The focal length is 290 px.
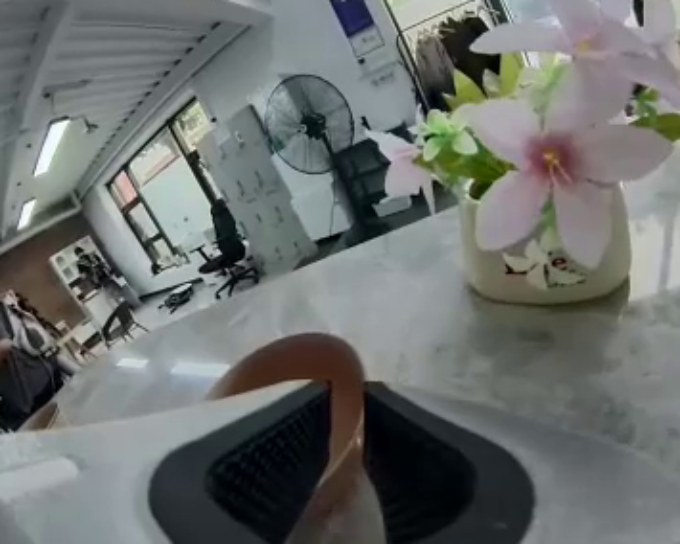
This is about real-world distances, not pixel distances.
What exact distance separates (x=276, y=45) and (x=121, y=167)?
391.5cm

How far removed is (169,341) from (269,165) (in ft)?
8.986

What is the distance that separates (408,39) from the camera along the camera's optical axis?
2.226 metres

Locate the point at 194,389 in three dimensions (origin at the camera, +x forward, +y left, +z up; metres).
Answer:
(0.281, 0.152, -0.126)

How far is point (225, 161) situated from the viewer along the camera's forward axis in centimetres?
296.8

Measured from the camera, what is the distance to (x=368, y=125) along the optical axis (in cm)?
271.2

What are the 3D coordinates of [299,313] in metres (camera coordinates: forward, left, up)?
(0.323, 0.045, -0.046)

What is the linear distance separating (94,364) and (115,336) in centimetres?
341.3

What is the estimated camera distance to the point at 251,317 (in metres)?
0.370

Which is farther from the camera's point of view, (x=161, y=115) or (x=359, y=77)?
(x=161, y=115)

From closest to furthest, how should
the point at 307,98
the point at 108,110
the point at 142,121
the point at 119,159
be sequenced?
the point at 307,98
the point at 108,110
the point at 142,121
the point at 119,159

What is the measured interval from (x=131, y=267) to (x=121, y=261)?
0.931 ft

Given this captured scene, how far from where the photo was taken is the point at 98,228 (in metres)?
4.960

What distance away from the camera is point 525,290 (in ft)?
0.572

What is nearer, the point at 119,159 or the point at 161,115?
the point at 161,115

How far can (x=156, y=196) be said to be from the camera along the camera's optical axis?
4595mm

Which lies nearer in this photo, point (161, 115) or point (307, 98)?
point (307, 98)

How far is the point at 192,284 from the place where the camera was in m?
4.794

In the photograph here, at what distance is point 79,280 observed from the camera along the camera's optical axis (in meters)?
4.386

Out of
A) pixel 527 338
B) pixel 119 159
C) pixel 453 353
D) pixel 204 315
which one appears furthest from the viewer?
pixel 119 159

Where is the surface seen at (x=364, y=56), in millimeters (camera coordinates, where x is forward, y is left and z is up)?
(2350, -236, 2071)

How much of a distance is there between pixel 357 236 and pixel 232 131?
1743 mm

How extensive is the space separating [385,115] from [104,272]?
5724mm
